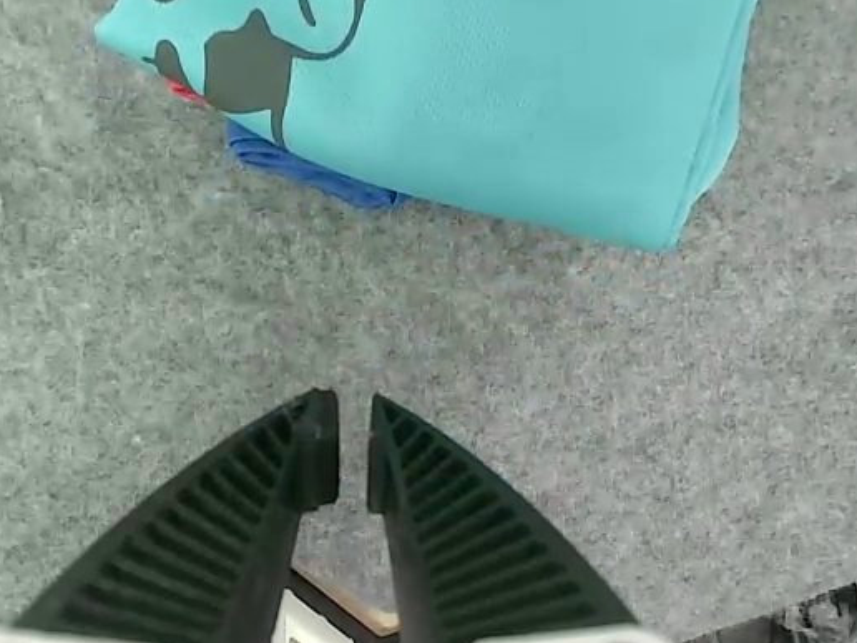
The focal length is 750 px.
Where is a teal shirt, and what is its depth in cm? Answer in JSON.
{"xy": [522, 55], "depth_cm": 16.9}
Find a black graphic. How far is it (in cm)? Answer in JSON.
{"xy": [249, 60], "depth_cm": 17.4}
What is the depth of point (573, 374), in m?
0.254
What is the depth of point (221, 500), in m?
0.105
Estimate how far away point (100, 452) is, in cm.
24.8
